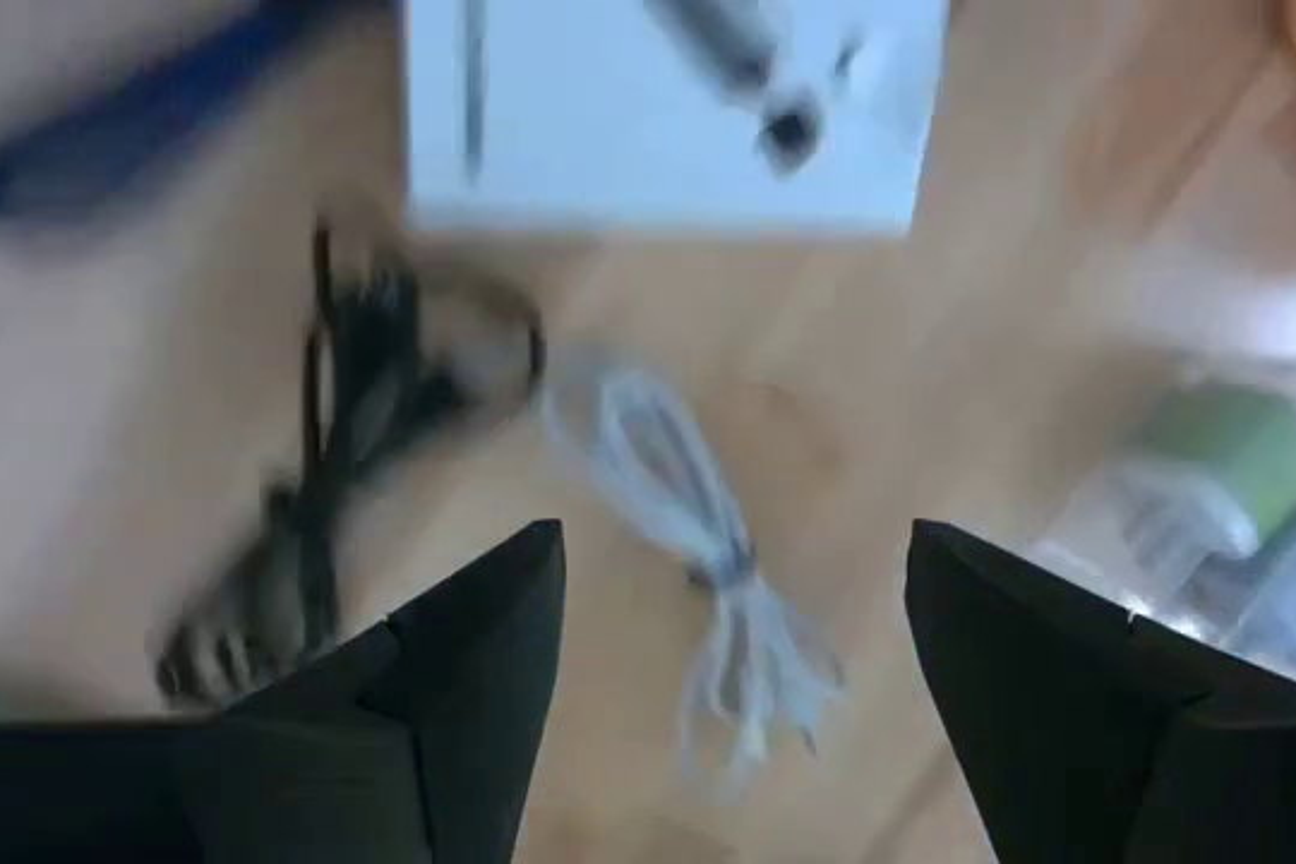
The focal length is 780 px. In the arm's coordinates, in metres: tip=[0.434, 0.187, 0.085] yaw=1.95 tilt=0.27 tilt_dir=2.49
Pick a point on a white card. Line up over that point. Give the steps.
White card: pixel (661, 109)
Going straight down, the gripper lands at: (647, 439)
Error right in the picture: about 0.000 m
Error up in the picture: about 0.071 m
Picture right, in the arm's axes = (cos(yaw), sin(yaw)) = (cos(1.95), sin(1.95)) = (-0.370, 0.929)
Picture up, in the arm's axes = (-sin(yaw), cos(yaw)) = (-0.929, -0.370)
Move = error right * picture right + error up * picture up = 0.000 * (-0.370, 0.929) + 0.071 * (-0.929, -0.370) = (-0.066, -0.026) m
Goal = tip + move = (0.434, 0.187) + (-0.066, -0.026) = (0.368, 0.161) m
Distance to move = sqrt((-0.066)^2 + (-0.026)^2) = 0.071 m
Lined up to begin with (within 0.02 m)? 0.071 >= 0.02, so no
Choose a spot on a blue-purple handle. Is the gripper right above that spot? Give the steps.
Blue-purple handle: pixel (130, 121)
Going straight down, the gripper lands at: (647, 439)
Error right in the picture: about -0.100 m
Error up in the picture: about 0.068 m
Picture right, in the arm's axes = (cos(yaw), sin(yaw)) = (cos(1.95), sin(1.95)) = (-0.370, 0.929)
Picture up, in the arm's axes = (-sin(yaw), cos(yaw)) = (-0.929, -0.370)
Move = error right * picture right + error up * picture up = -0.100 * (-0.370, 0.929) + 0.068 * (-0.929, -0.370) = (-0.026, -0.118) m
Goal = tip + move = (0.434, 0.187) + (-0.026, -0.118) = (0.408, 0.069) m
Distance to move = sqrt((-0.026)^2 + (-0.118)^2) = 0.121 m
Lined up (within 0.02 m)? 0.121 >= 0.02, so no
